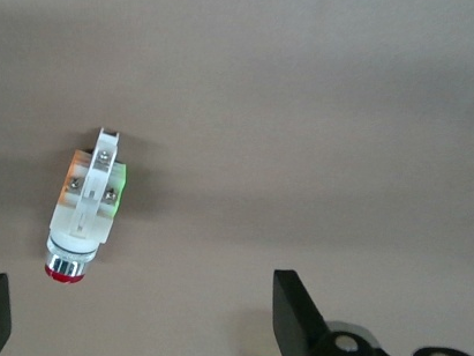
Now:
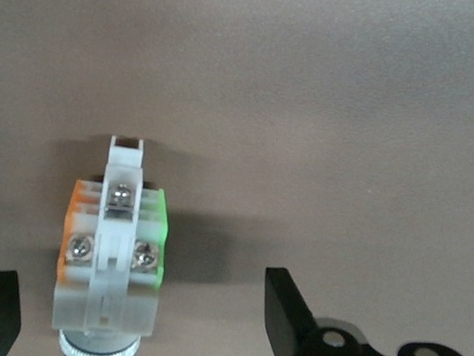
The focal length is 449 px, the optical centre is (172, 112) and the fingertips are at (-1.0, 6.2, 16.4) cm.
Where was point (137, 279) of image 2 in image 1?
[103, 206]
